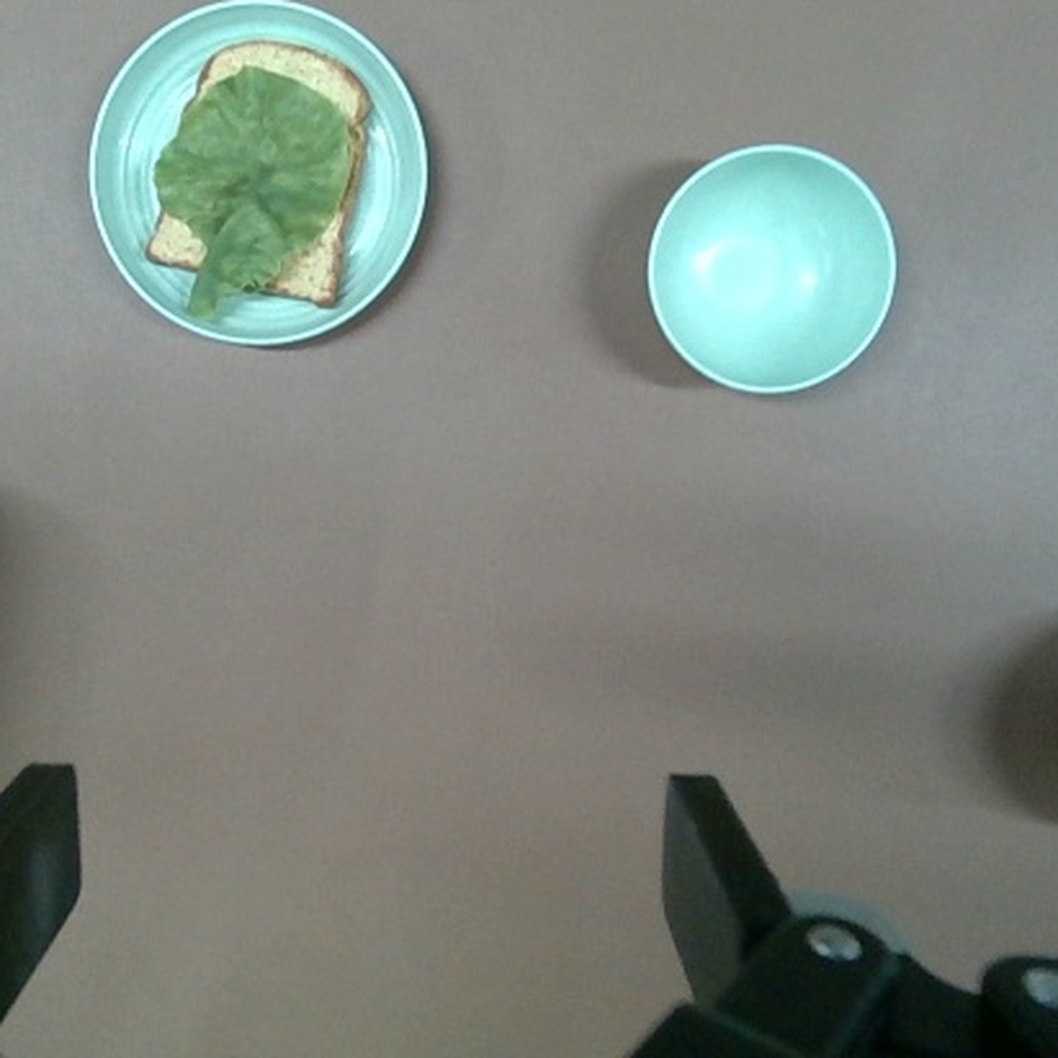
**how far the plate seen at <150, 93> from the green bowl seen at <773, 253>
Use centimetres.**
38.2 cm

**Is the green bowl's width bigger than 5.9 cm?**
Yes

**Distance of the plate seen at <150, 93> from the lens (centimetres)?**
59.3 cm

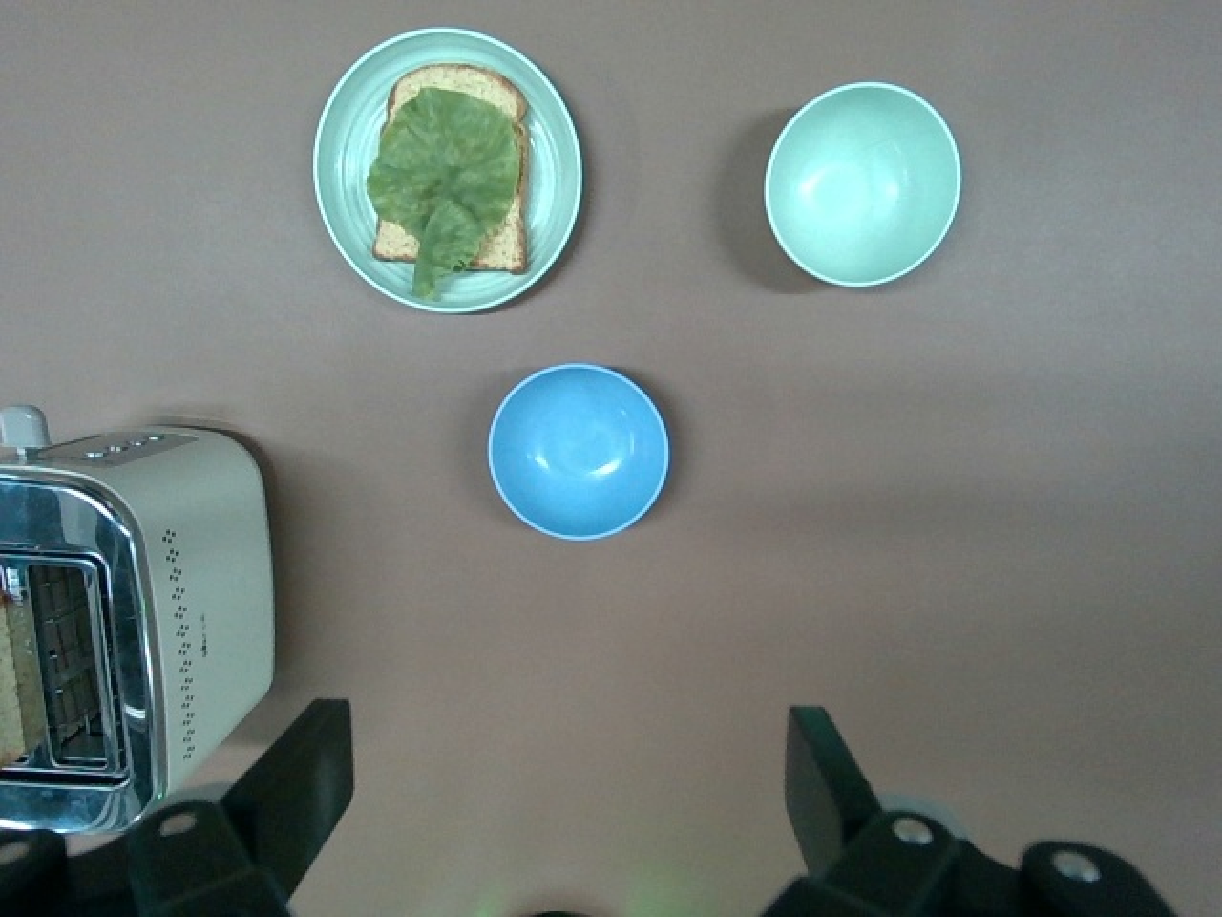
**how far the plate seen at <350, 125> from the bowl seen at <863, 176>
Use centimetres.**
38.5 cm

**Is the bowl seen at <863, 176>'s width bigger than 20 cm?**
No

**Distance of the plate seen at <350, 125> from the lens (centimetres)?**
54.8 cm

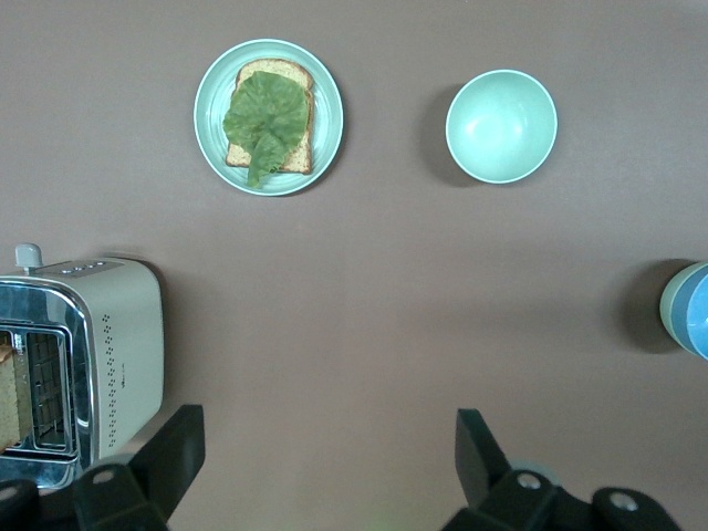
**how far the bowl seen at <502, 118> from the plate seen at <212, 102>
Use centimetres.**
38.7 cm

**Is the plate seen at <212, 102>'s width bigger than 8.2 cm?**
Yes

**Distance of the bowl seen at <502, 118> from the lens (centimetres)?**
56.0 cm

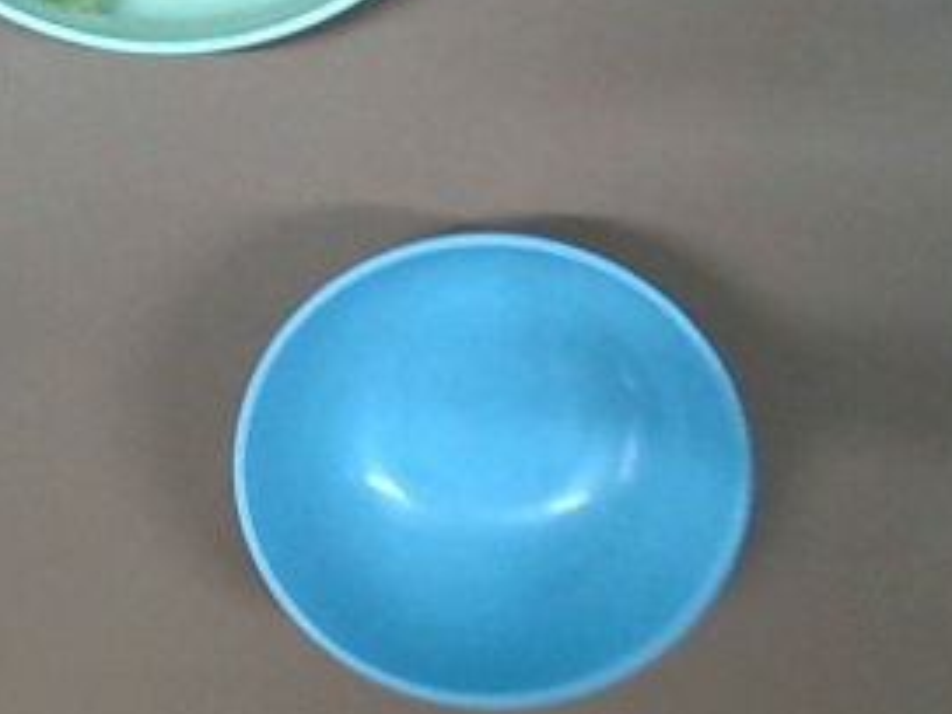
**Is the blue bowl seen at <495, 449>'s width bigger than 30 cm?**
No

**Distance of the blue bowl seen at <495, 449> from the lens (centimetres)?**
40.8 cm

